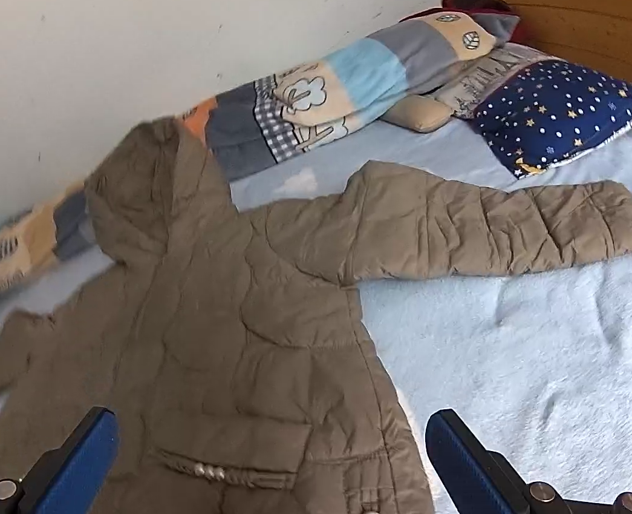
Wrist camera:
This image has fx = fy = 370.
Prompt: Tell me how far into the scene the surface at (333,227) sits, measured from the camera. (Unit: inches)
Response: About 15.9in.

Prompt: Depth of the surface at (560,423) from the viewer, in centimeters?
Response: Roughly 22.4cm from the viewpoint.

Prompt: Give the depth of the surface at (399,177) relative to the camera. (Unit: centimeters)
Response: Somewhere near 43.7cm.

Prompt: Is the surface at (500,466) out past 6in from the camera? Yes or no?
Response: no

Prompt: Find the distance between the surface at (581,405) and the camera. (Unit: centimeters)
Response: Estimated at 22.7cm.

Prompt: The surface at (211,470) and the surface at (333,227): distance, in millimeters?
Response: Approximately 271mm.

